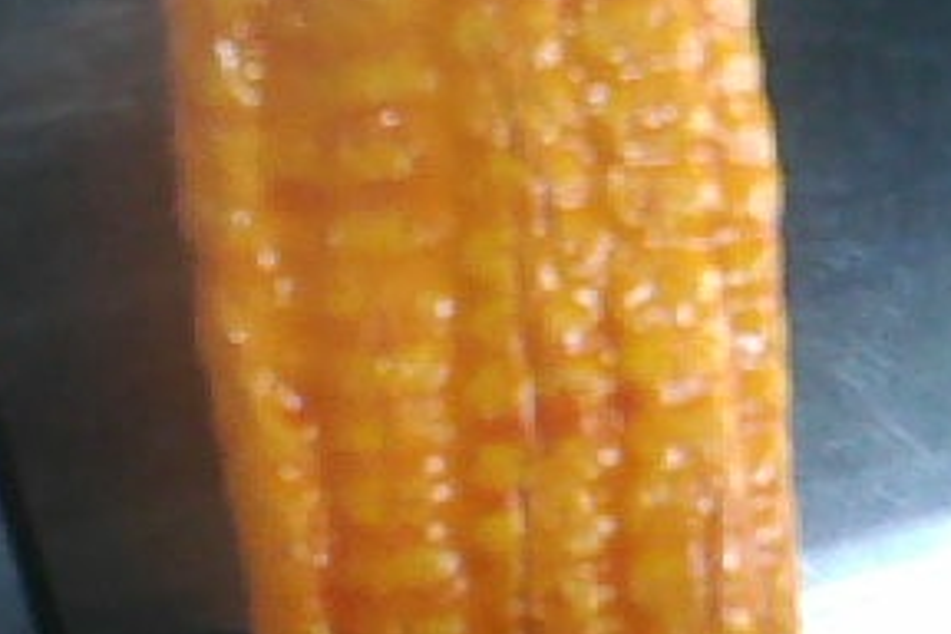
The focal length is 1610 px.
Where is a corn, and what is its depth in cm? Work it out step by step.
Location: (483, 176)
Opposite edges: (228, 481), (788, 440)
Apparent size = sqrt((788 - 228)^2 + (481 - 440)^2) = 561 px
True size: about 3.2 cm
Depth = focal length * true size / apparent size = 1610 * 3.2 / 561 = 9.2 cm
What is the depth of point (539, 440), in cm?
8.8
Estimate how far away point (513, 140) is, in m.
0.088
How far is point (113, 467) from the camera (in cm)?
14.2
